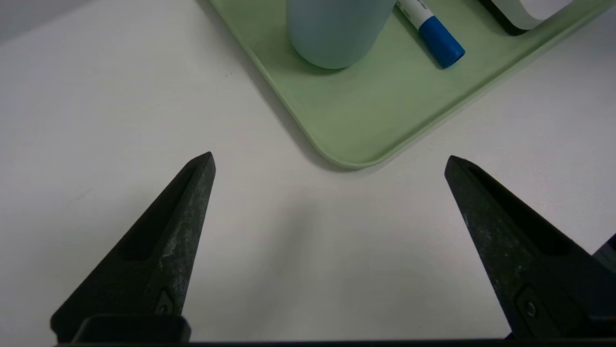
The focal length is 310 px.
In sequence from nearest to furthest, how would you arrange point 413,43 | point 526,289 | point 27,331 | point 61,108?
point 526,289 → point 27,331 → point 61,108 → point 413,43

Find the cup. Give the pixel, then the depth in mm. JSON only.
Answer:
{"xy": [337, 29], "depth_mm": 187}

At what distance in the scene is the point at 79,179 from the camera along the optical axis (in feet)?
0.669

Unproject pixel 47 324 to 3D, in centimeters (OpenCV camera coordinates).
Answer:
(-15.4, 8.8, 18.3)

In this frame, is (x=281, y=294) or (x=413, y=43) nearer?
(x=281, y=294)

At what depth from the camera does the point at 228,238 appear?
0.203 m

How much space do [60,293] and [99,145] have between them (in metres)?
0.096

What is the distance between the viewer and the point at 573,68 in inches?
10.13

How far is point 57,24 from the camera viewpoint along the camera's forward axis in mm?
229

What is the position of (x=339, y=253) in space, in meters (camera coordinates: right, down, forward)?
(0.021, 0.052, 0.206)

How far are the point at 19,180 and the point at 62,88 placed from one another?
6.8cm

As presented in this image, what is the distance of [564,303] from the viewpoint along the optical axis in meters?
0.067

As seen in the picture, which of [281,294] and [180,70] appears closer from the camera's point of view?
[281,294]

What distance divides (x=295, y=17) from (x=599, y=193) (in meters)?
0.258

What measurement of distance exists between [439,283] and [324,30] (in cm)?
18.0

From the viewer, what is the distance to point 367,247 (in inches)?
8.22

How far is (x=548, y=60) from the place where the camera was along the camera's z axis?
0.845 feet

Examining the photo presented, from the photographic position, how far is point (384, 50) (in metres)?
0.245
